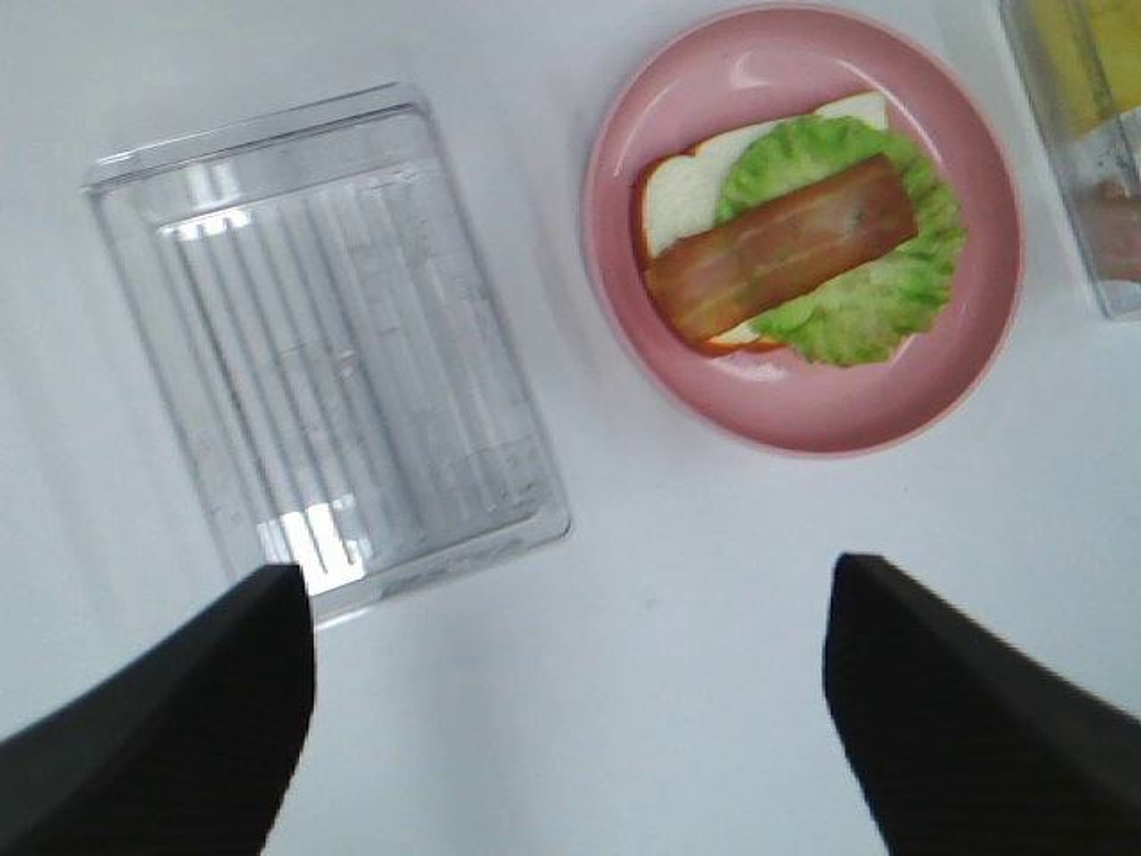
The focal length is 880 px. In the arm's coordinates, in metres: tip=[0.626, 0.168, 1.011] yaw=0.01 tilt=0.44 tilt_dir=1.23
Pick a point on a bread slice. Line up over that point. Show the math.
Bread slice: pixel (680, 188)
Going straight down, the gripper lands at: (455, 487)
Error right in the picture ≈ 0.096 m
Error up in the picture ≈ 0.136 m
Picture right, in the arm's axes = (cos(yaw), sin(yaw)) = (cos(0.01), sin(0.01)) = (1.000, 0.010)
Picture up, in the arm's axes = (-sin(yaw), cos(yaw)) = (-0.010, 1.000)
Move = error right × picture right + error up × picture up = 0.096 × (1.000, 0.010) + 0.136 × (-0.010, 1.000) = (0.095, 0.137) m
Target = tip + move = (0.626, 0.168) + (0.095, 0.137) = (0.721, 0.305) m
Distance to move = √(0.095² + 0.137²) = 0.167 m
Lined up already (within 0.02 m)? 0.167 ≥ 0.02, so no
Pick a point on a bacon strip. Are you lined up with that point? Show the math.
Bacon strip: pixel (722, 275)
Going straight down, the gripper lands at: (455, 487)
Error right in the picture ≈ 0.112 m
Error up in the picture ≈ 0.095 m
Picture right, in the arm's axes = (cos(yaw), sin(yaw)) = (cos(0.01), sin(0.01)) = (1.000, 0.010)
Picture up, in the arm's axes = (-sin(yaw), cos(yaw)) = (-0.010, 1.000)
Move = error right × picture right + error up × picture up = 0.112 × (1.000, 0.010) + 0.095 × (-0.010, 1.000) = (0.111, 0.096) m
Target = tip + move = (0.626, 0.168) + (0.111, 0.096) = (0.737, 0.264) m
Distance to move = √(0.111² + 0.096²) = 0.147 m
Lined up (within 0.02 m)? 0.147 ≥ 0.02, so no
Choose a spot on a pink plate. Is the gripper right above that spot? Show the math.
Pink plate: pixel (758, 63)
Going straight down, the gripper lands at: (455, 487)
Error right in the picture ≈ 0.138 m
Error up in the picture ≈ 0.202 m
Picture right, in the arm's axes = (cos(yaw), sin(yaw)) = (cos(0.01), sin(0.01)) = (1.000, 0.010)
Picture up, in the arm's axes = (-sin(yaw), cos(yaw)) = (-0.010, 1.000)
Move = error right × picture right + error up × picture up = 0.138 × (1.000, 0.010) + 0.202 × (-0.010, 1.000) = (0.136, 0.203) m
Target = tip + move = (0.626, 0.168) + (0.136, 0.203) = (0.762, 0.371) m
Distance to move = √(0.136² + 0.203²) = 0.244 m
Lined up (within 0.02 m)? 0.244 ≥ 0.02, so no
